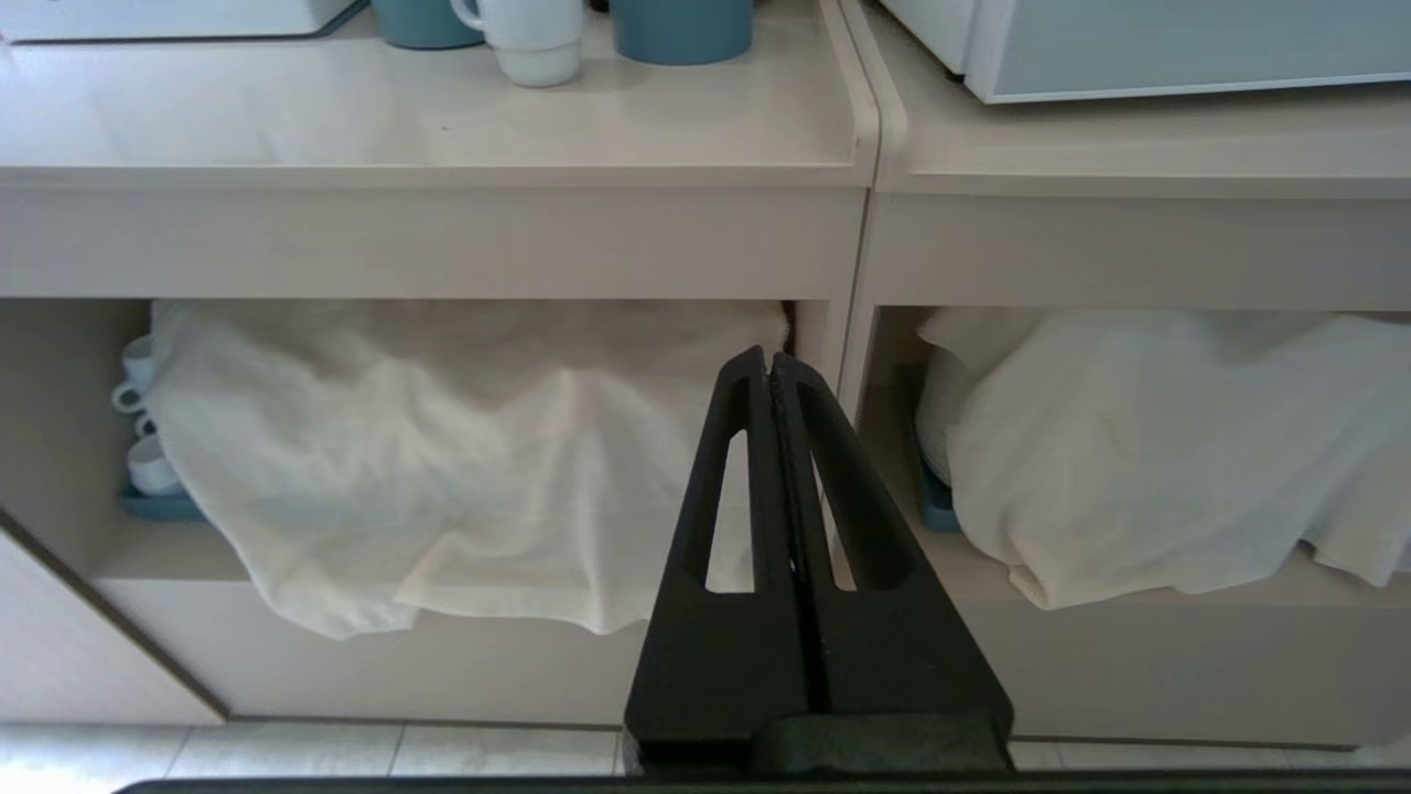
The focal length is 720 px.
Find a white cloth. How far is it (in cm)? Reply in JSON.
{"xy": [433, 448], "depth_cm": 76.1}
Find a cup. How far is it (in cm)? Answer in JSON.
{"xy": [139, 365], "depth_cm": 82.6}
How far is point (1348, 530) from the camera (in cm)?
77.4
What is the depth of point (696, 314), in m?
0.782
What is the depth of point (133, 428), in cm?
86.7
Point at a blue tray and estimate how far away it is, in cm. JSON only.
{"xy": [933, 492], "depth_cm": 84.3}
